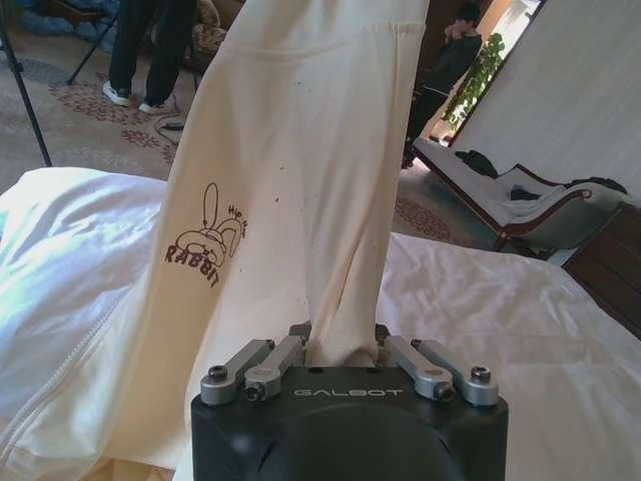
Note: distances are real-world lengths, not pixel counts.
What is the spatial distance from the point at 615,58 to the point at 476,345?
367.8 cm

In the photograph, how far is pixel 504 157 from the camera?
4062mm

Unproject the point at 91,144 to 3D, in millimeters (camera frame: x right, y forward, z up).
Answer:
(-1194, 2071, 521)

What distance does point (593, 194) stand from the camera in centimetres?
263.0

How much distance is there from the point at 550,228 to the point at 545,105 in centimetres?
151.8

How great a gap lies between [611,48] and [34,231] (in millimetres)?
4337

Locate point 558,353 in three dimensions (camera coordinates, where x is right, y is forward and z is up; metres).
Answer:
(0.656, 1.052, -0.300)

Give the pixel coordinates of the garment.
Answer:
[341, 332]

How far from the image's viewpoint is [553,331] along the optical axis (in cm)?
114.5

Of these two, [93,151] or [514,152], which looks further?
[514,152]

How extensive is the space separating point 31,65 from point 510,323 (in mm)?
3053

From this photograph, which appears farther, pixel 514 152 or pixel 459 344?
pixel 514 152

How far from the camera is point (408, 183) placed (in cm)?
391.6

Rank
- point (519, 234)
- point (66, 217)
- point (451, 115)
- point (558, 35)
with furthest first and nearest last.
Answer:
1. point (451, 115)
2. point (558, 35)
3. point (519, 234)
4. point (66, 217)

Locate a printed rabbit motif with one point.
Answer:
(207, 237)

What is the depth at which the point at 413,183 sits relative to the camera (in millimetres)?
3993

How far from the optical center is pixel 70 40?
3092 millimetres

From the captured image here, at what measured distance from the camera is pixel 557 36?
375.0cm

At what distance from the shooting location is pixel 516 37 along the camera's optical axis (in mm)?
4196
